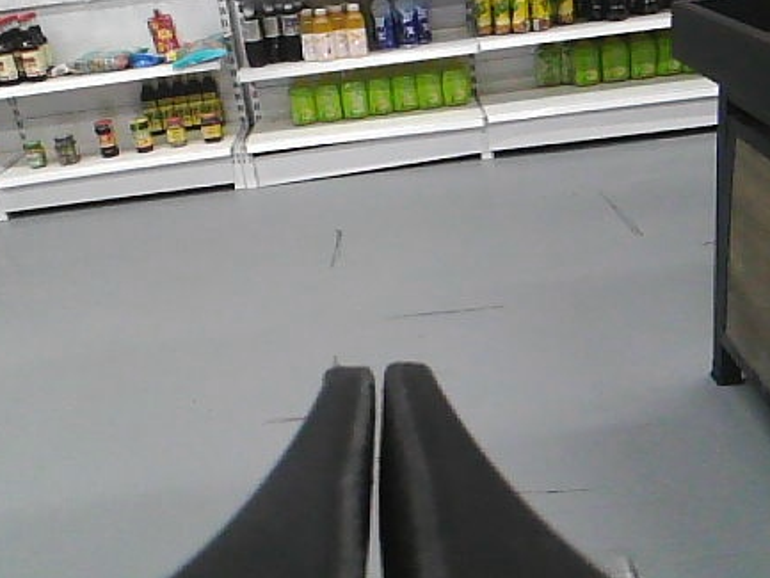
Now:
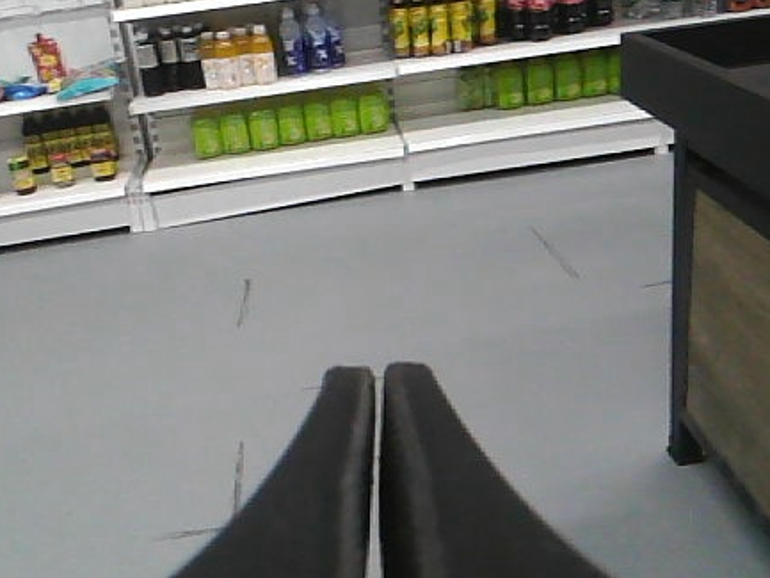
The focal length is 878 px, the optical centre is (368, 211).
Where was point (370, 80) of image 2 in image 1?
[454, 56]
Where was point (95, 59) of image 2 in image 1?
[205, 33]
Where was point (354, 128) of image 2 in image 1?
[438, 100]
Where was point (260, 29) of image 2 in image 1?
[354, 7]
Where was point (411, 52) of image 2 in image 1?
[493, 30]
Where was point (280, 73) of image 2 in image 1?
[370, 48]
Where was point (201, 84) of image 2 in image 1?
[300, 57]
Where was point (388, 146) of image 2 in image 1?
[469, 117]
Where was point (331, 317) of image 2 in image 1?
[413, 262]
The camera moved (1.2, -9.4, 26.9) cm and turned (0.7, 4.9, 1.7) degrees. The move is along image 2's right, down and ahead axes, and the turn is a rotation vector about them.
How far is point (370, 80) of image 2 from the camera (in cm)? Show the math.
In image 1: (454, 56)
Lens distortion: small
With the camera's turn undone = (454, 56) rotated by (-0.7, -4.9, -1.7) degrees = (374, 66)
Shift in y = 66 − 80 = -14 px
Pixels from centre = 66 − 211 = -145 px
Depth = (focal length × move down − pixels from centre × move ahead) / shift = (878 × (-9.4) − (-145) × 26.9) / (-14) = (-8253.2 − (-3900.5)) / (-14) = -4352.7 / (-14) = 310.9 cm
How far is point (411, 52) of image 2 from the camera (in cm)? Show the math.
In image 1: (493, 30)
Lens distortion: small
With the camera's turn undone = (493, 30) rotated by (-0.7, -4.9, -1.7) degrees = (412, 40)
Shift in y = 40 − 52 = -12 px
Pixels from centre = 40 − 211 = -171 px
Depth = (focal length × move down − pixels from centre × move ahead) / shift = (878 × (-9.4) − (-171) × 26.9) / (-12) = (-8253.2 − (-4599.9)) / (-12) = -3653.3 / (-12) = 304.4 cm
